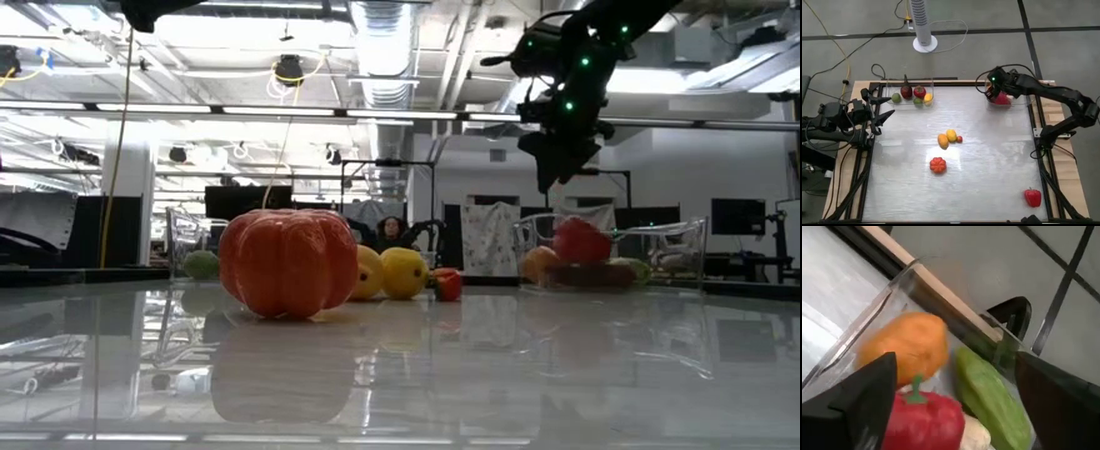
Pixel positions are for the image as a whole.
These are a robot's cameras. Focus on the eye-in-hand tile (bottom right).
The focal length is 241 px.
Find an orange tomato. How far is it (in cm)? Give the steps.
Location: (905, 350)
Opposite edges: (885, 324), (924, 379)
Span in pixels = √((924 - 885)² + (379 - 324)²) = 67 px
Real span ≈ 6.1 cm
Distance from the camera = focal length · real span / span in pixels = 241 · 6.1 / 67 = 21.9 cm
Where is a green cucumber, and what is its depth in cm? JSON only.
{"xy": [986, 398], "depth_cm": 23.4}
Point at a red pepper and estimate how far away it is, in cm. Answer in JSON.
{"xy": [924, 423], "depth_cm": 16.6}
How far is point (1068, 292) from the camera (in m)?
1.640
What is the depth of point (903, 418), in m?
0.166
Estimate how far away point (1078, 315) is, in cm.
162.1
